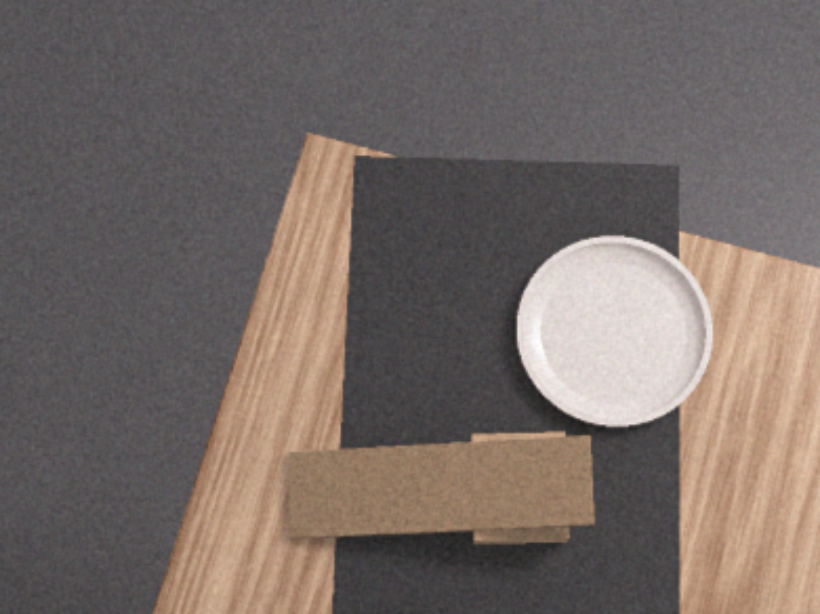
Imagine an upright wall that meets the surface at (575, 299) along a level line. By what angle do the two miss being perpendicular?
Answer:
0 degrees
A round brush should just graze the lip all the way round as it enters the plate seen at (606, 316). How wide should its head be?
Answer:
12.2 cm
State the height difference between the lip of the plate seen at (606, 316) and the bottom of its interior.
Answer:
0.8 cm
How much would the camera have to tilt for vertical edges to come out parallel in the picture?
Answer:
75 degrees
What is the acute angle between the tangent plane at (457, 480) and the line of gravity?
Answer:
78 degrees
